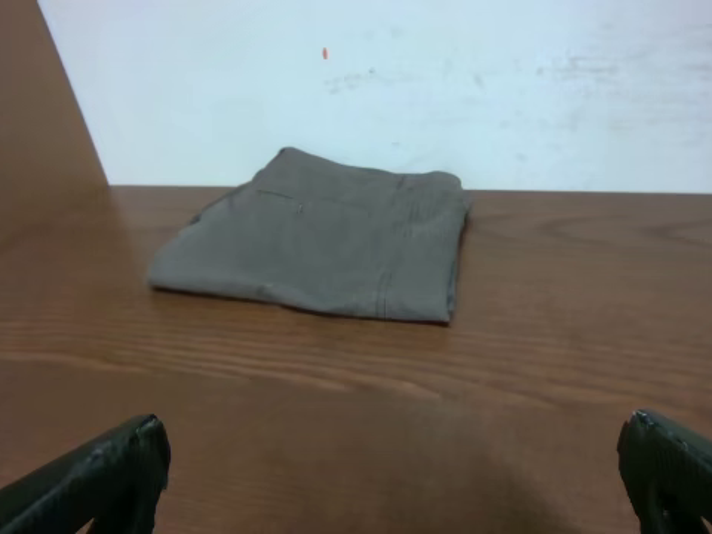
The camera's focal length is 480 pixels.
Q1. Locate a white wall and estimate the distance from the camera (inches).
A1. (512, 74), 21 inches

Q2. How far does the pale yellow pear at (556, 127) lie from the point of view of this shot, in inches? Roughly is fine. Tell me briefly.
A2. I don't see a pale yellow pear.

